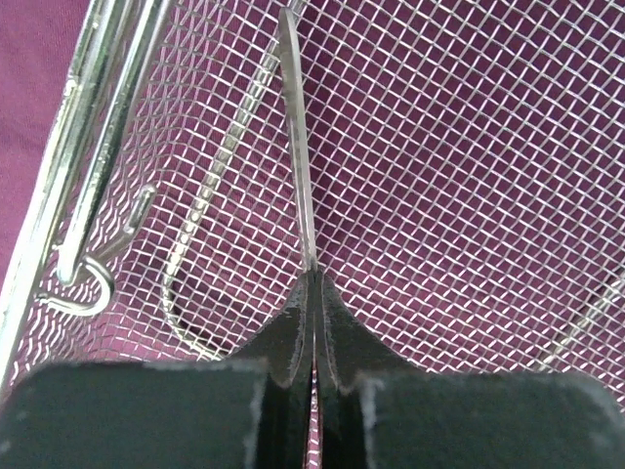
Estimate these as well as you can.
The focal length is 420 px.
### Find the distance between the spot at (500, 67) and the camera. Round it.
approx. 14 cm

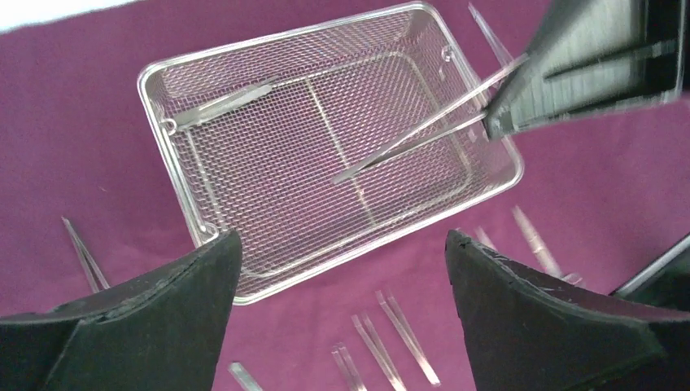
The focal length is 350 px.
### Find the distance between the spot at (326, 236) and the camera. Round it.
approx. 40 cm

